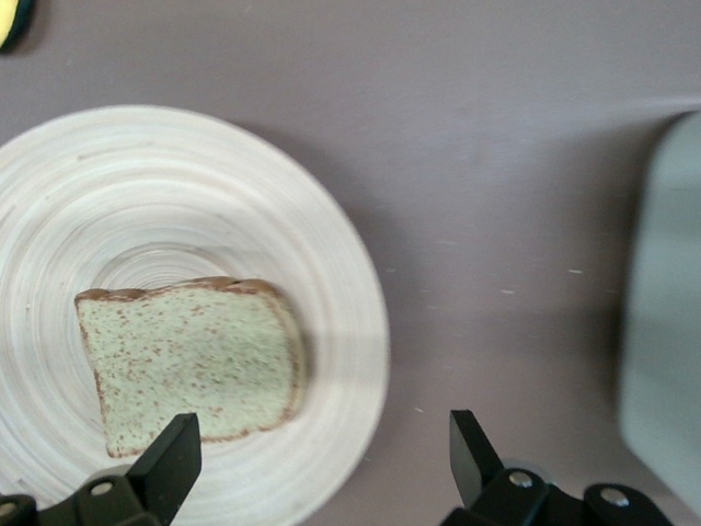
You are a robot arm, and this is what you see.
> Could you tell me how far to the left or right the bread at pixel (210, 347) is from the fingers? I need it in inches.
Left 3.3 in
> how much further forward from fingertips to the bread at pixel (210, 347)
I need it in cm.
~12.1 cm
